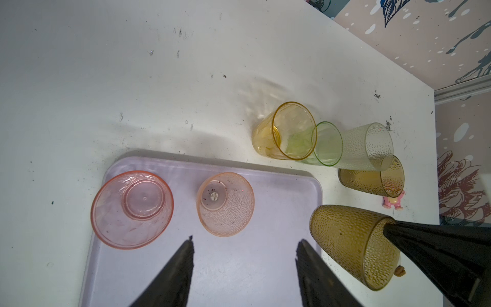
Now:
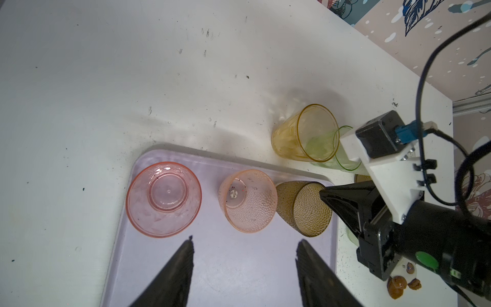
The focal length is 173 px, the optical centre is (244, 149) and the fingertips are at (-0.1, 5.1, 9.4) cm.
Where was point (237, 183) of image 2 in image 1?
[217, 185]
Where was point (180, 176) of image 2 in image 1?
[156, 182]
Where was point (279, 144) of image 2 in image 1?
[259, 143]
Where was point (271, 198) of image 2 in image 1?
[249, 199]
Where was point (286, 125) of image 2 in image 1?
[264, 123]
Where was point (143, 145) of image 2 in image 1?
[115, 153]
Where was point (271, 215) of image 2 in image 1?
[249, 216]
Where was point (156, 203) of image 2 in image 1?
[132, 211]
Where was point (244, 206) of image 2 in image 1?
[225, 208]
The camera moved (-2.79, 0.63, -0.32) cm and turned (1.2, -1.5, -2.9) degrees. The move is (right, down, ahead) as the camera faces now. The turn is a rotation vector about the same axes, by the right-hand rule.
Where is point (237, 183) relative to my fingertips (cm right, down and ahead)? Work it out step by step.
In image 1: (217, 185)
Lens distortion: small
With the camera's turn undone = (217, 185) rotated by (-1.2, 1.5, 2.9) degrees = (220, 187)
Shift in x = 220 − 237 = -17 px
Pixels from centre = 220 − 244 = -24 px
Depth = (focal length × move right − pixels from centre × move ahead) / shift = (173 × (-2.79) − (-24) × (-0.32)) / (-17) = (-482.67 − 7.68) / (-17) = -490.35 / (-17) = 28.8 cm
Right of the camera ≈ -1.2 cm
Down from the camera ≈ 5.3 cm
From the fingertips = (right, down, depth) − fingertips = (-1.2, 5.3, 28.8) − (-0.1, 5.1, 9.4) = (-1.1, 0.2, 19.4) cm
Is that point where the fingertips would close? no
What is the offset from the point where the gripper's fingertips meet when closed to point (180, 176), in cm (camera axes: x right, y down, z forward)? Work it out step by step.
In image 1: (156, 182)
Lens distortion: small
With the camera's turn undone = (156, 182) rotated by (-1.2, 1.5, 2.9) degrees = (160, 181)
Shift in x = 160 − 180 = -20 px
Pixels from centre = 160 − 244 = -84 px
Depth = (focal length × move right − pixels from centre × move ahead) / shift = (173 × (-2.79) − (-84) × (-0.32)) / (-20) = (-482.67 − 26.88) / (-20) = -509.55 / (-20) = 25.5 cm
Right of the camera ≈ -9.5 cm
Down from the camera ≈ 3.7 cm
From the fingertips = (right, down, depth) − fingertips = (-9.5, 3.7, 25.5) − (-0.1, 5.1, 9.4) = (-9.4, -1.4, 16.1) cm
Is that point where the fingertips would close? no
